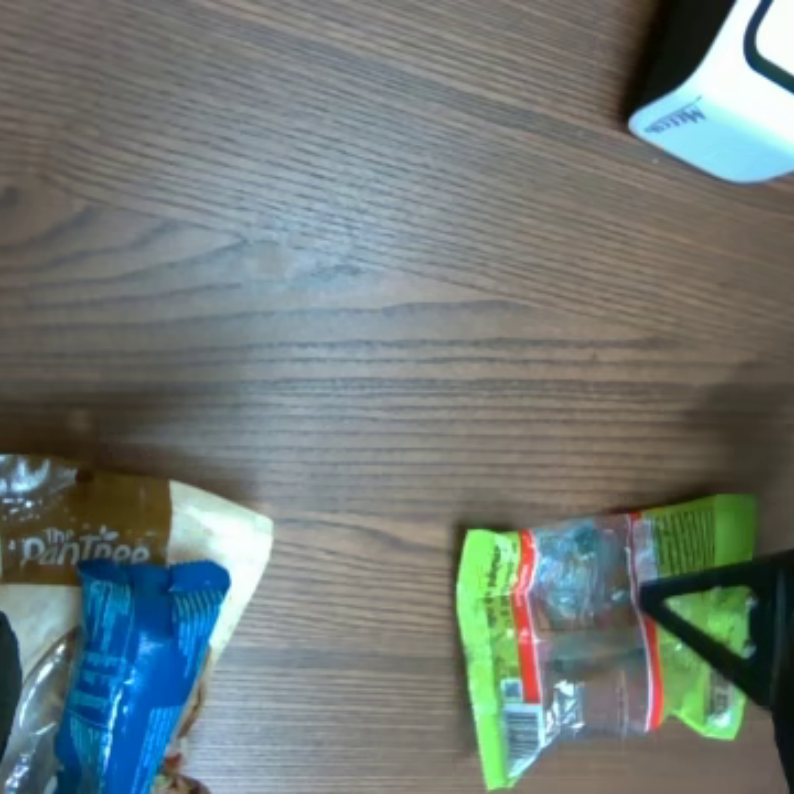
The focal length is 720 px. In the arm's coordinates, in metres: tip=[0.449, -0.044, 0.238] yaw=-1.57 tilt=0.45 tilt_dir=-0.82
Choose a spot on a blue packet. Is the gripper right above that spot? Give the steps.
Blue packet: at (148, 603)
Spot straight below the gripper: (203, 393)
Gap right in the picture ≈ -0.028 m
Gap up in the picture ≈ -0.067 m
Picture right, in the arm's axes = (cos(yaw), sin(yaw)) = (cos(-1.57), sin(-1.57)) = (0.001, -1.000)
Picture up, in the arm's axes = (-sin(yaw), cos(yaw)) = (1.000, 0.001)
Move = gap right · picture right + gap up · picture up = -0.028 · (0.001, -1.000) + (-0.067) · (1.000, 0.001) = (-0.067, 0.028) m
Target = tip + move = (0.449, -0.044) + (-0.067, 0.028) = (0.382, -0.016) m
Length of the move = √((-0.067)² + 0.028²) = 0.073 m
Lined up (within 0.02 m)? 0.073 ≥ 0.02, so no
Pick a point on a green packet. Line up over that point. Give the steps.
Green packet: at (581, 673)
Spot straight below the gripper: (203, 393)
Gap right in the picture ≈ 0.197 m
Gap up in the picture ≈ -0.163 m
Picture right, in the arm's axes = (cos(yaw), sin(yaw)) = (cos(-1.57), sin(-1.57)) = (0.001, -1.000)
Picture up, in the arm's axes = (-sin(yaw), cos(yaw)) = (1.000, 0.001)
Move = gap right · picture right + gap up · picture up = 0.197 · (0.001, -1.000) + (-0.163) · (1.000, 0.001) = (-0.163, -0.197) m
Target = tip + move = (0.449, -0.044) + (-0.163, -0.197) = (0.286, -0.241) m
Length of the move = √((-0.163)² + (-0.197)²) = 0.256 m
Lined up to begin with (within 0.02 m)? 0.256 ≥ 0.02, so no
